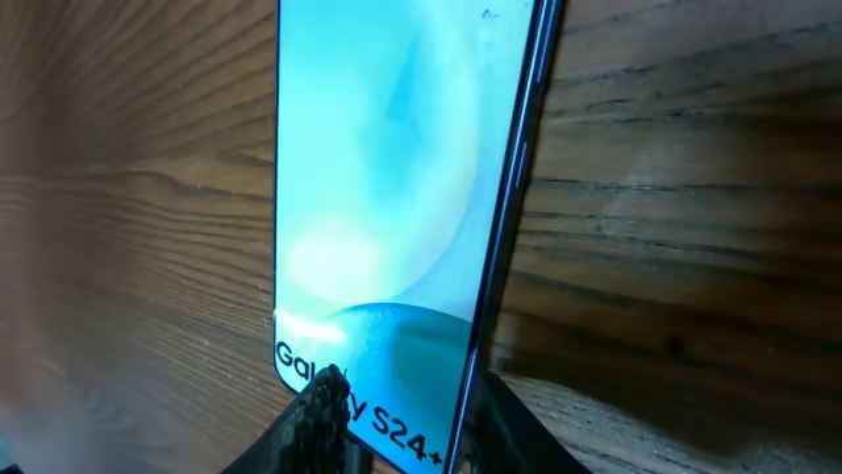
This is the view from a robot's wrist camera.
Operator: Is the gripper lined up with the phone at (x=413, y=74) to within 3.1cm?
Robot: no
Operator: Give the along-axis distance from the fingertip plane to the phone. (Unit: cm) Roughly is fine.
Robot: 3cm
